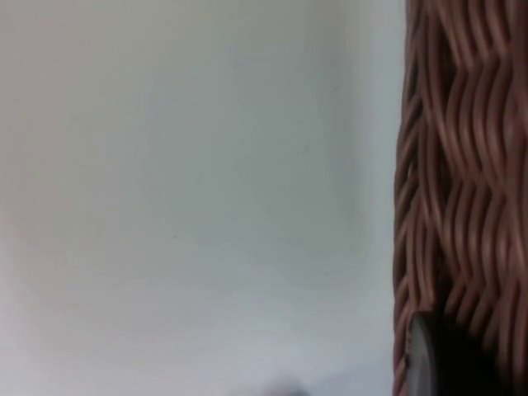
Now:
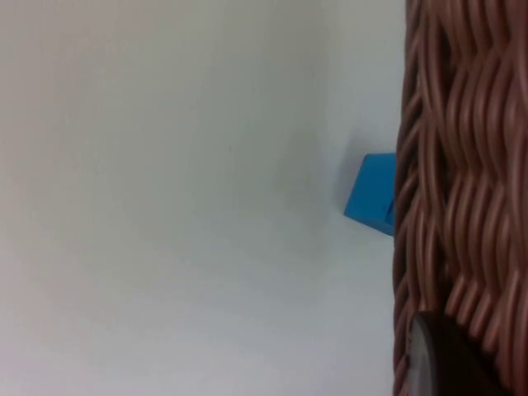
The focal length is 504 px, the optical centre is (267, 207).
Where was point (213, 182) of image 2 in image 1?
out of view
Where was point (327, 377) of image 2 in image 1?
out of view
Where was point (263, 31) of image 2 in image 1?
[77, 358]
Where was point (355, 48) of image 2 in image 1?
[194, 310]
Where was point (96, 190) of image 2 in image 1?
out of view
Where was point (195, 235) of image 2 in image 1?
out of view
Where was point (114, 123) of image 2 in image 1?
out of view
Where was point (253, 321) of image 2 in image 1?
out of view
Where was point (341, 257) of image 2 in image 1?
out of view
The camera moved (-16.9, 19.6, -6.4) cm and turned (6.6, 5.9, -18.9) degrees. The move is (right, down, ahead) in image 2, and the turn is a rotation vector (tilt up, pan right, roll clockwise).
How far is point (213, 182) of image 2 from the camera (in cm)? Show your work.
Same point in image 1: out of view, so can't triangulate
Depth ≈ 33.7 cm
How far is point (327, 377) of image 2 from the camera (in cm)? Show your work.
Same point in image 1: out of view, so can't triangulate
Depth ≈ 38.5 cm
